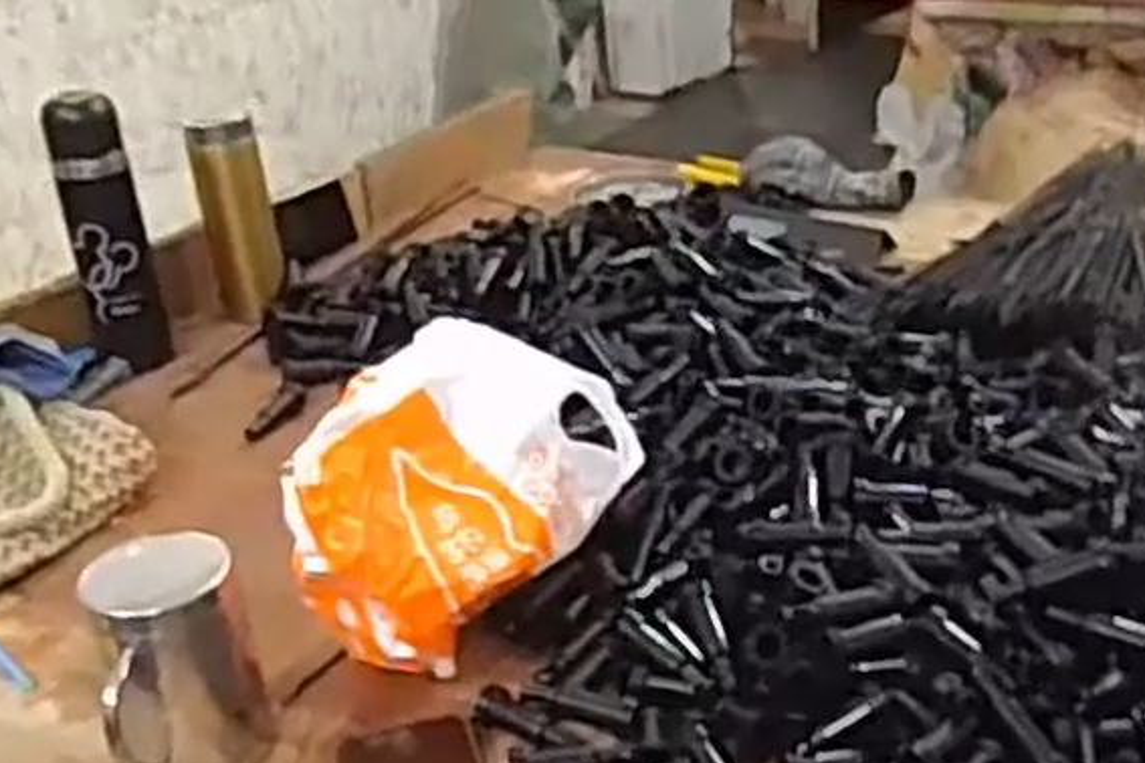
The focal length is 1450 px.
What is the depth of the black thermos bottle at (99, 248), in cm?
123.6
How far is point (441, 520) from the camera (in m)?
0.765
